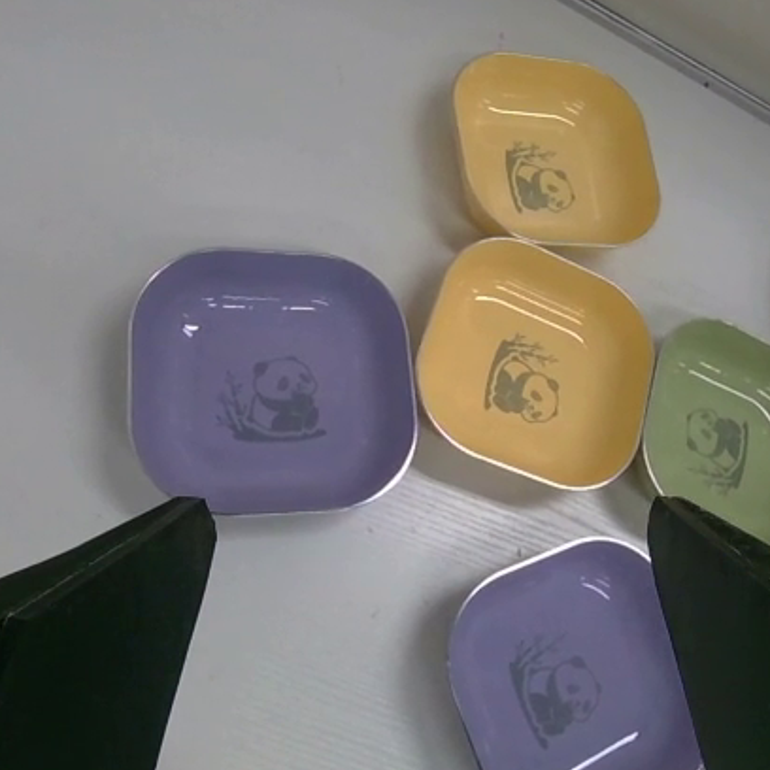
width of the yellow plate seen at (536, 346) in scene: 0.14 m
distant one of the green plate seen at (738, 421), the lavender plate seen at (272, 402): the green plate
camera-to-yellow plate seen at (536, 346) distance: 0.47 m
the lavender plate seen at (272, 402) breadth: 0.14 m
